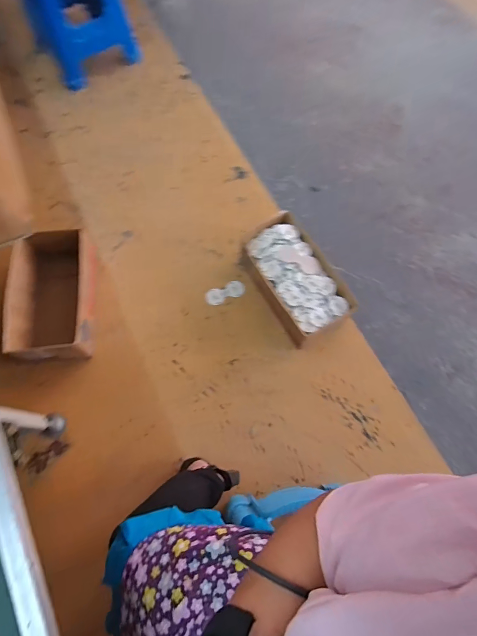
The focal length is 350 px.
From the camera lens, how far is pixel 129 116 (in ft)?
5.07

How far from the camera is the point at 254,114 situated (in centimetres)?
186.7

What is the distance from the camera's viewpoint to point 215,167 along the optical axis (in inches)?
57.29

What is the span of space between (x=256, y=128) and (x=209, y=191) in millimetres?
687

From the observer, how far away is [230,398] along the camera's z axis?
3.787 feet

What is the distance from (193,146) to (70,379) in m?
1.05

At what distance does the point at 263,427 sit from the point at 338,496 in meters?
0.87

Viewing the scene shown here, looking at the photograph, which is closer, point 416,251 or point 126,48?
point 416,251

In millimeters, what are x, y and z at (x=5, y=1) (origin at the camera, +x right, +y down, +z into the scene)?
(-1025, -1389, 1541)

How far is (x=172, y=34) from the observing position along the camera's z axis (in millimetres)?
1860

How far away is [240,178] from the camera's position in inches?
56.22

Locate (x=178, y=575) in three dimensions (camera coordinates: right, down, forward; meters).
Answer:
(-0.079, 0.340, 0.464)

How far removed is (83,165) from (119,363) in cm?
84.7

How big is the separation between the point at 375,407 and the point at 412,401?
0.17 meters

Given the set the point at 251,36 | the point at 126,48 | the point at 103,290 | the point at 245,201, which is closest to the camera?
the point at 103,290

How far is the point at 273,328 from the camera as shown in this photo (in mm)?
1229

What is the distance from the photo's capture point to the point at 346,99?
165.4 cm

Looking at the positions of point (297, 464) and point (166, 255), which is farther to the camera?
point (166, 255)

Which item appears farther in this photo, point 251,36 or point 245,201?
point 251,36

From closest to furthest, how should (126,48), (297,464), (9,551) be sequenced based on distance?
(9,551), (297,464), (126,48)

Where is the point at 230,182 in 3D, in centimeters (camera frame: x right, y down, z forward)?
(-3.4, -55.0, 143.0)

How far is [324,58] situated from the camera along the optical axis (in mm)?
1679

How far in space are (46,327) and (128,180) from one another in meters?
0.67
